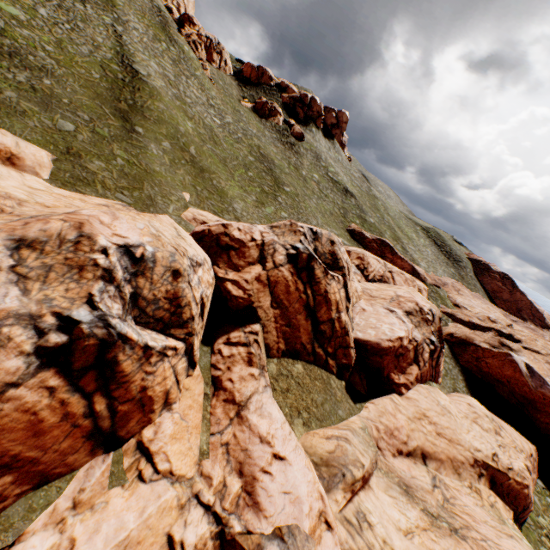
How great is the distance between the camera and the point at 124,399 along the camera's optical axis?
1174 centimetres

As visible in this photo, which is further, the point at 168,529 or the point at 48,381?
the point at 168,529

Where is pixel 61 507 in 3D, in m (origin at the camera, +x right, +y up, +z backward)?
(-7.91, -8.61, -10.19)

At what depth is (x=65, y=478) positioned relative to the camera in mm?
10836

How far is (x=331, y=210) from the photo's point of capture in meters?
49.0

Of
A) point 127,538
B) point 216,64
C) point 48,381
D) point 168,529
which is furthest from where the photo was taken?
point 216,64

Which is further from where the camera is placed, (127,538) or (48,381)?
(127,538)

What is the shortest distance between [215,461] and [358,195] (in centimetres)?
5939

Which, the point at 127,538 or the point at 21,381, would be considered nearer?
the point at 21,381

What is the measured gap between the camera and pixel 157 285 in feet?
43.8

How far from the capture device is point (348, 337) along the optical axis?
2381 centimetres

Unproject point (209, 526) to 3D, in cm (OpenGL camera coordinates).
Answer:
(-282, -1077, -1178)

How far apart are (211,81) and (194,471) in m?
58.0

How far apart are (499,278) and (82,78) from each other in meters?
93.3

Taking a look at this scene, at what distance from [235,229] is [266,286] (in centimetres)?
504

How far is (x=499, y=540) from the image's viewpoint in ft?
53.7

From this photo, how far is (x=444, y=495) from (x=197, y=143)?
4001 centimetres

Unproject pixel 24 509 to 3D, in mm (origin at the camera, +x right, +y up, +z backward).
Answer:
(-8910, -8329, -9781)

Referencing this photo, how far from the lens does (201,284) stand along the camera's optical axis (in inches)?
634

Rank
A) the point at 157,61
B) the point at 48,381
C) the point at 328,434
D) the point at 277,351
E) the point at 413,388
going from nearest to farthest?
the point at 48,381 → the point at 328,434 → the point at 277,351 → the point at 413,388 → the point at 157,61

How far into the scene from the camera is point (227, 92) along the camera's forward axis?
51.8m

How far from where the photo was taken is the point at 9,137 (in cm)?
1689

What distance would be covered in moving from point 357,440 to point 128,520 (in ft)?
43.4
